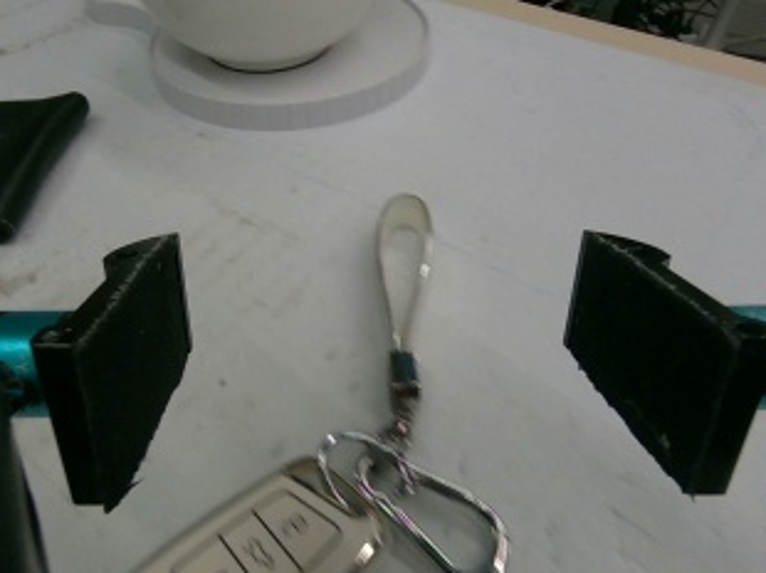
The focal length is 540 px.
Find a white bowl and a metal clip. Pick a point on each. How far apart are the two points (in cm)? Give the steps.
White bowl: at (260, 35), depth ≈ 25.5 cm
Metal clip: at (418, 477), depth ≈ 15.4 cm
Gap in the image plane ≈ 18.6 cm
Depth gap = 25.5 - 15.4 = 10.1 cm
Total distance = √(gap in the image plane² + depth gap²) = √(18.6² + 10.1²) = 21.2 cm
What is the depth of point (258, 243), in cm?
22.2
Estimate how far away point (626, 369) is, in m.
0.095
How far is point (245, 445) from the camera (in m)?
0.165
